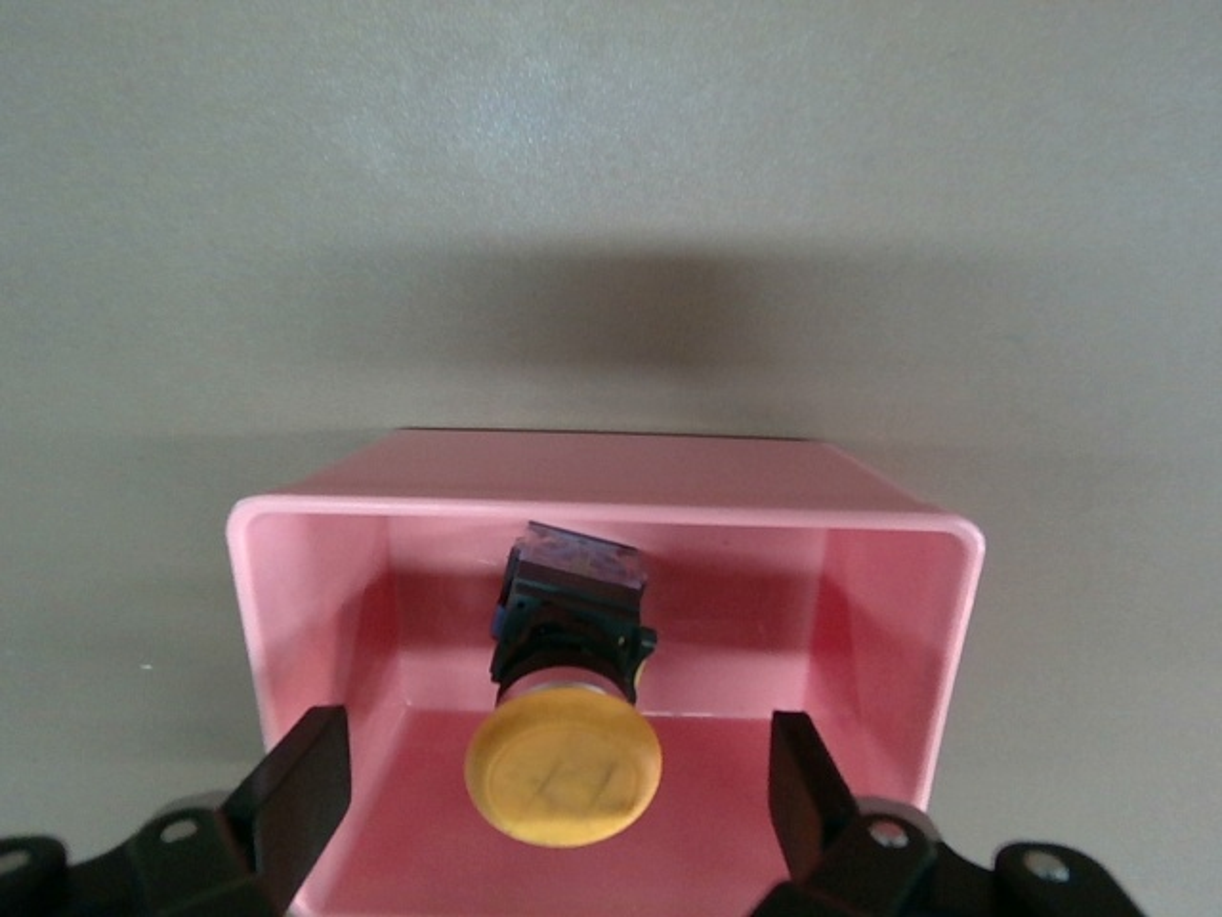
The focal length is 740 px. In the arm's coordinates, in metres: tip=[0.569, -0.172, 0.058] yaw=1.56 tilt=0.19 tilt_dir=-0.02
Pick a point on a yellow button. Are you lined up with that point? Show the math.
Yellow button: pixel (566, 759)
Going straight down, the gripper lands at: (567, 730)
Offset right in the image ≈ 0.001 m
Offset up in the image ≈ 0.009 m, after correcting for the viewing angle (in raw pixels, the point is below the landing spot)
Image right, in the arm's axes = (cos(yaw), sin(yaw)) = (cos(1.56), sin(1.56)) = (0.011, 1.000)
Image up, in the arm's axes = (-sin(yaw), cos(yaw)) = (-1.000, 0.011)
Move = offset right × image right + offset up × image up = 0.001 × (0.011, 1.000) + 0.009 × (-1.000, 0.011) = (-0.009, 0.001) m
Target = tip + move = (0.569, -0.172) + (-0.009, 0.001) = (0.560, -0.171) m
Distance to move = √((-0.009)² + 0.001²) = 0.009 m
Lined up (within 0.02 m)? 0.009 < 0.02, so yes
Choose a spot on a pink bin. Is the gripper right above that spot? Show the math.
Pink bin: pixel (812, 591)
Going straight down, the gripper lands at: (567, 730)
Offset right in the image ≈ 0.070 m
Offset up in the image ≈ 0.002 m
Image right, in the arm's axes = (cos(yaw), sin(yaw)) = (cos(1.56), sin(1.56)) = (0.011, 1.000)
Image up, in the arm's axes = (-sin(yaw), cos(yaw)) = (-1.000, 0.011)
Move = offset right × image right + offset up × image up = 0.070 × (0.011, 1.000) + 0.002 × (-1.000, 0.011) = (-0.001, 0.070) m
Target = tip + move = (0.569, -0.172) + (-0.001, 0.070) = (0.568, -0.102) m
Distance to move = √((-0.001)² + 0.070²) = 0.070 m
Lined up (within 0.02 m)? 0.070 ≥ 0.02, so no
